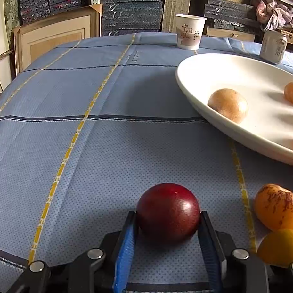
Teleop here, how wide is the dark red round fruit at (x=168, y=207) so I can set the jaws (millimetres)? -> I'd estimate 36mm.
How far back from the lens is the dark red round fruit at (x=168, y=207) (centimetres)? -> Approximately 10.3cm.
